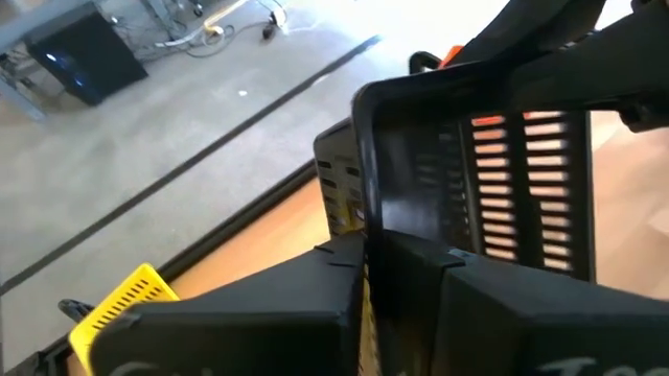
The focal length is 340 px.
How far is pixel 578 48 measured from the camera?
10.6 cm

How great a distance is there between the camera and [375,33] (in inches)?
83.60

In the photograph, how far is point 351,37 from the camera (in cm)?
215.6

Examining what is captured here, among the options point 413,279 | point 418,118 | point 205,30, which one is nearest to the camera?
point 413,279

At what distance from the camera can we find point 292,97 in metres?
1.946

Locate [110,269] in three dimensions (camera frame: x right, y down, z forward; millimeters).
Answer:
(-1051, 369, 1553)

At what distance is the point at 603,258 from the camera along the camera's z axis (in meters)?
0.381

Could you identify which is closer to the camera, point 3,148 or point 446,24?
point 446,24

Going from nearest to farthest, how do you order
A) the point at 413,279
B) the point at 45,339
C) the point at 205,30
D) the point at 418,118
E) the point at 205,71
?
the point at 413,279 → the point at 418,118 → the point at 45,339 → the point at 205,71 → the point at 205,30

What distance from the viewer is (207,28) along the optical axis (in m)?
2.617

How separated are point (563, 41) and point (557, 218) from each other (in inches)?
2.97

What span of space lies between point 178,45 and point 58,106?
971 mm

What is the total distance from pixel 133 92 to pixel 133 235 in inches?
48.00

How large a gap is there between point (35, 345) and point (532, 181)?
1.997 metres

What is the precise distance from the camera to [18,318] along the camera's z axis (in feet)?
5.014

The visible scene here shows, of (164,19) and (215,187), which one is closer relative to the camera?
(215,187)

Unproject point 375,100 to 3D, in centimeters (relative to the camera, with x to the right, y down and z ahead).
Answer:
(1.1, -2.7, 10.0)

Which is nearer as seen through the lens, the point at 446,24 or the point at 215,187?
the point at 215,187

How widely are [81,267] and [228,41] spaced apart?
1742 millimetres

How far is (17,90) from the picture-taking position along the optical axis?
221.3cm

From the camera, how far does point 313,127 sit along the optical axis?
1771 mm

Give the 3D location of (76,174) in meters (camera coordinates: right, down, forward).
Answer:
(-1.544, -0.092, 1.985)

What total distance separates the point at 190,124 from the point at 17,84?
1.377 metres
